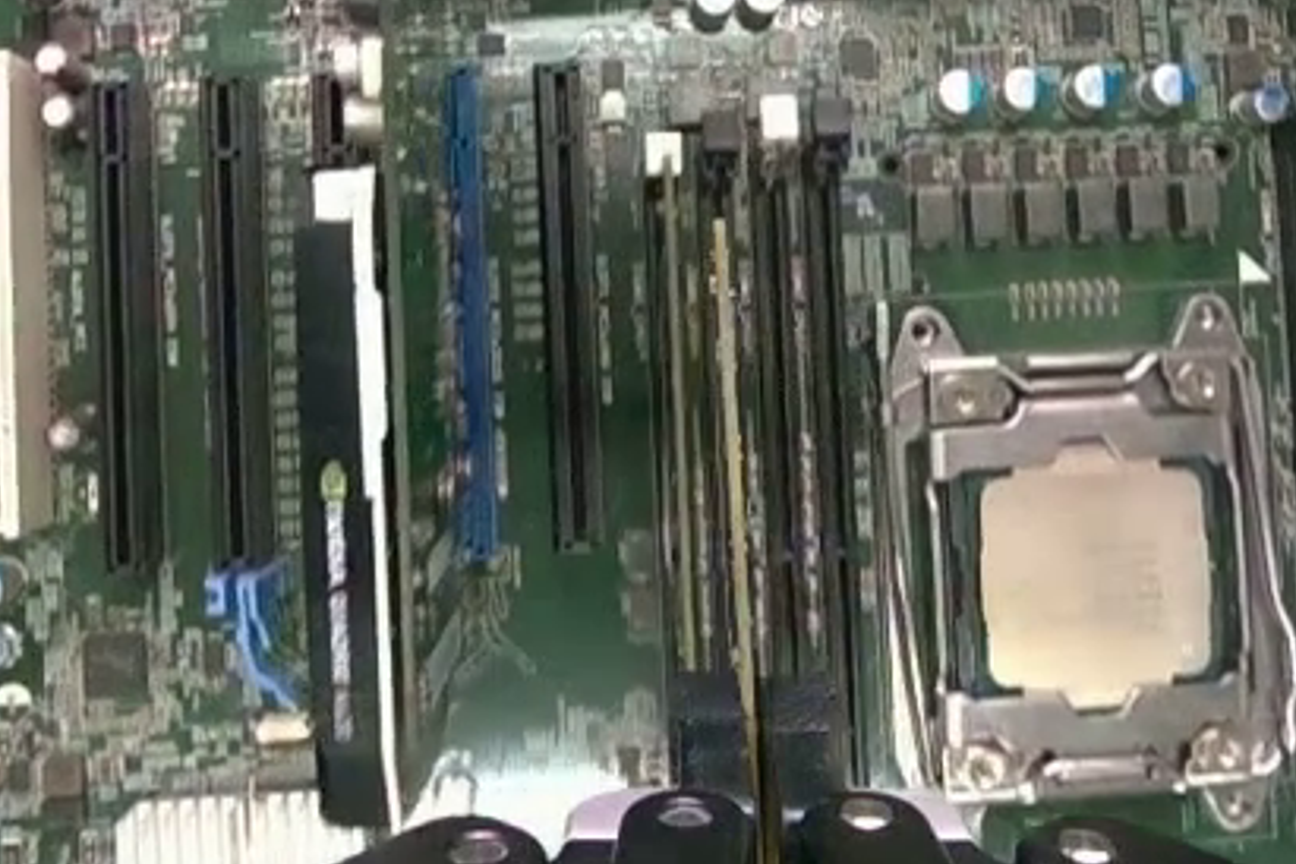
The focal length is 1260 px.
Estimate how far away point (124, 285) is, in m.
0.223
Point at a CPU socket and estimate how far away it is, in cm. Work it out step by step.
Location: (1089, 493)
Opposite edges: (1074, 354), (1109, 791)
Size in the image = sqrt((1109 - 1074)^2 + (791 - 354)^2) = 438 px
Physical size: about 8.2 cm
Depth = focal length * physical size / size in the image = 1260 * 8.2 / 438 = 23.6 cm
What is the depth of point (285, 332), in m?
0.231
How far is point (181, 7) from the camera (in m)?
0.236
